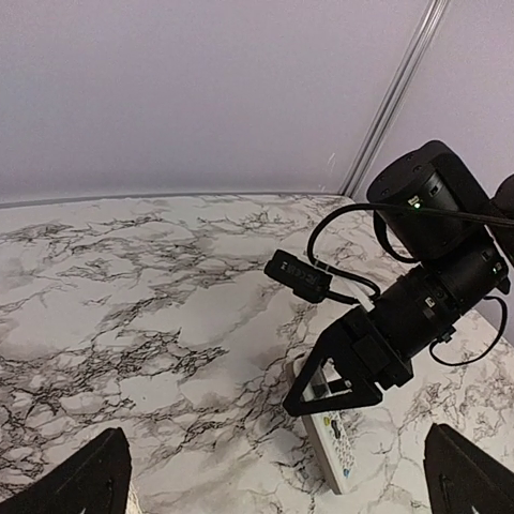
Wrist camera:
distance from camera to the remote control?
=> about 28.4 centimetres
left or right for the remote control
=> right
